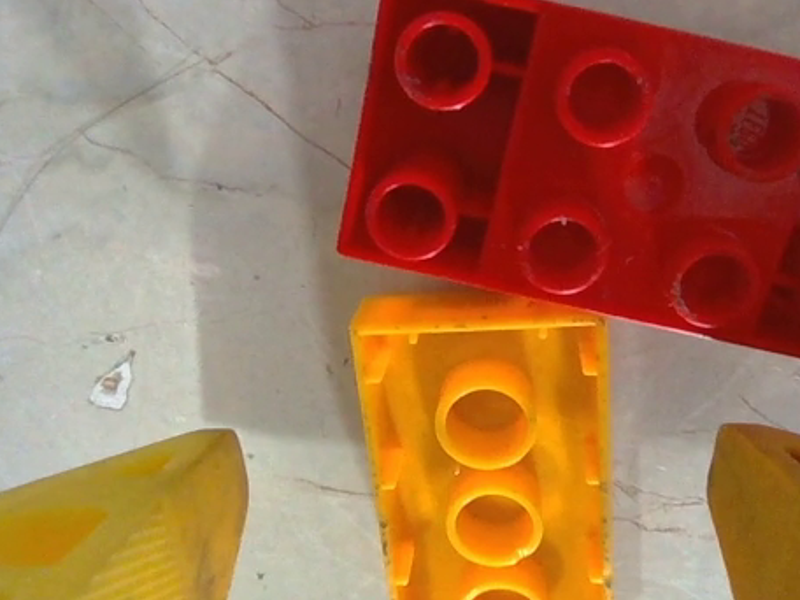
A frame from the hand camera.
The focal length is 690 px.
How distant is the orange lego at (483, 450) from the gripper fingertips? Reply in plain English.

Right now, the orange lego at (483, 450) is 0.3 cm from the gripper tips.

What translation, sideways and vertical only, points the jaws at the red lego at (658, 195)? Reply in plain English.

The planar move that aligns the end effector with the red lego at (658, 195) is 1.8 cm to the right and 4.2 cm up.

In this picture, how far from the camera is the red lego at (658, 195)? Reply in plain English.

The distance from the camera to the red lego at (658, 195) is 7.1 cm.

